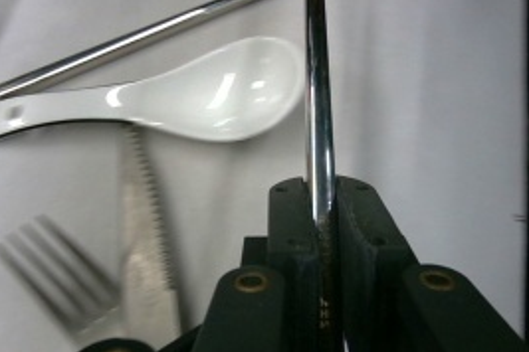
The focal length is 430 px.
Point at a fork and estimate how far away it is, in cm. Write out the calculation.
Pixel: (50, 265)
Edge pixels: (42, 303), (90, 259)
Size in the image = sqrt((90 - 42)^2 + (303 - 259)^2) = 65 px
True size ≈ 2.2 cm
Distance = focal length * true size / size in the image = 430 * 2.2 / 65 = 14.6 cm
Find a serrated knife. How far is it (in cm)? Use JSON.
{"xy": [151, 295], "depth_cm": 14.7}
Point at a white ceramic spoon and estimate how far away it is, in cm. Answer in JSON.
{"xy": [216, 99], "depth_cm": 16.9}
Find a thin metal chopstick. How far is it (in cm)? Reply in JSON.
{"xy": [40, 78], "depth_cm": 18.6}
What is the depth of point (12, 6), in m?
0.201
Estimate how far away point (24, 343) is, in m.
0.150
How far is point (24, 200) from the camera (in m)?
0.168
